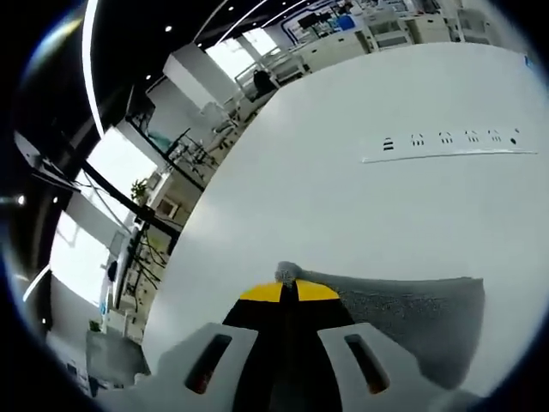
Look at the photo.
nearer to lens (pixel (144, 252) / pixel (177, 305)): Pixel (177, 305)
nearer to lens (pixel (310, 148) / pixel (187, 111)): Pixel (310, 148)
nearer to lens (pixel (144, 157) / pixel (397, 96)): Pixel (397, 96)
